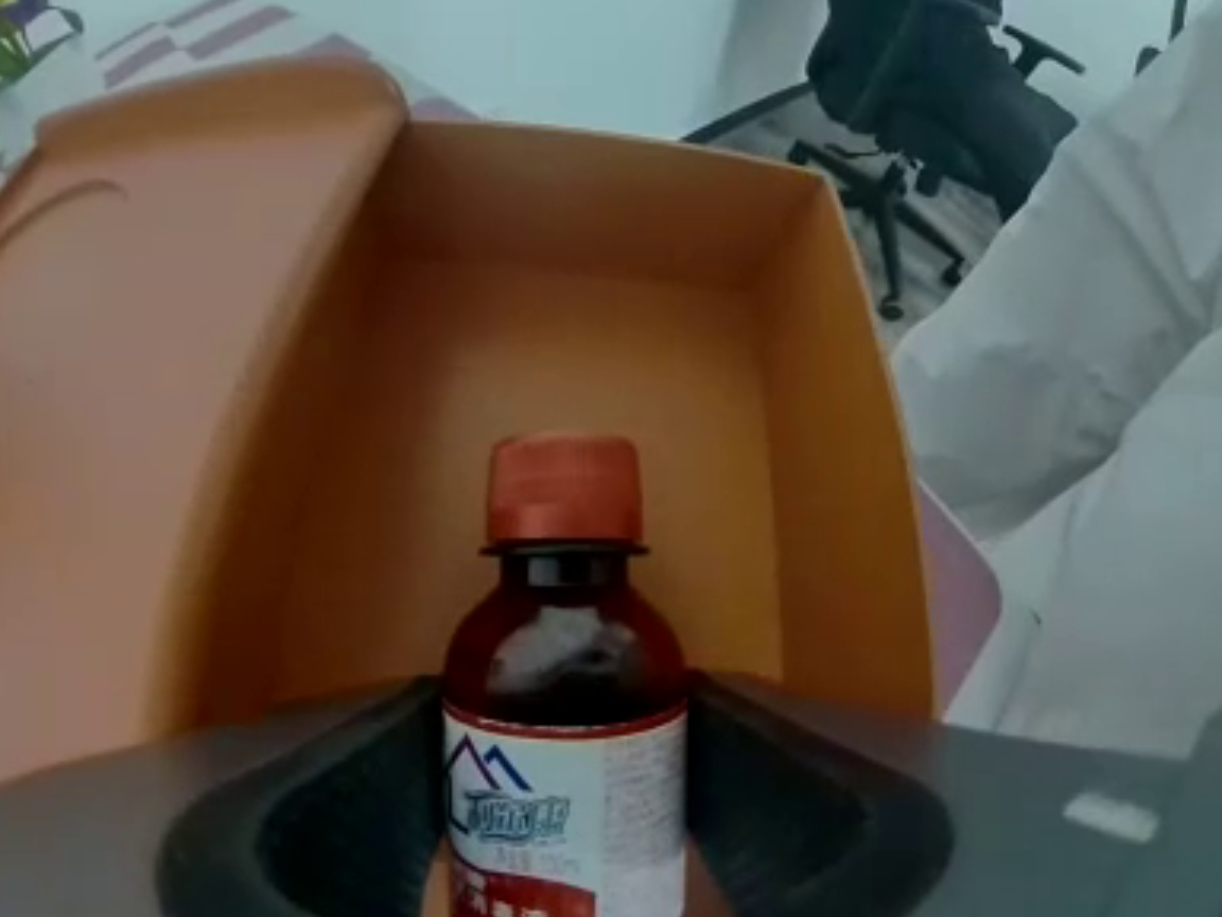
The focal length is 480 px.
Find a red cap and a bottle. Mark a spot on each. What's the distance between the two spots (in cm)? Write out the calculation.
Red cap: at (555, 485), depth ~ 8.2 cm
Bottle: at (561, 749), depth ~ 7.1 cm
Gap across the image ~ 4.3 cm
Depth gap = 8.2 - 7.1 = 1.1 cm
Distance = sqrt(gap across the image**2 + depth gap**2) = sqrt(4.3**2 + 1.1**2) = 4.4 cm
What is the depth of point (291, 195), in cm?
9.8
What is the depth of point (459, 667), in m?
0.082
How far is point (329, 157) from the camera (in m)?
0.103
